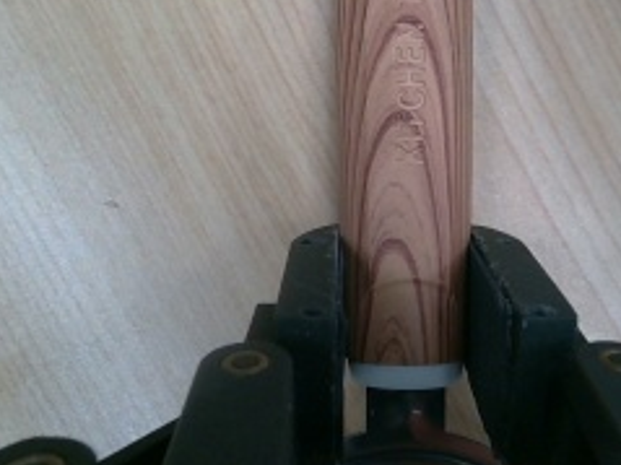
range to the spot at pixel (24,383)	4.6 in
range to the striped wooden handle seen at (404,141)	3.3 in
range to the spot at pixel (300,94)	4.3 in
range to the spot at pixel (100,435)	4.5 in
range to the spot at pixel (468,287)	3.4 in
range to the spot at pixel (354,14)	3.3 in
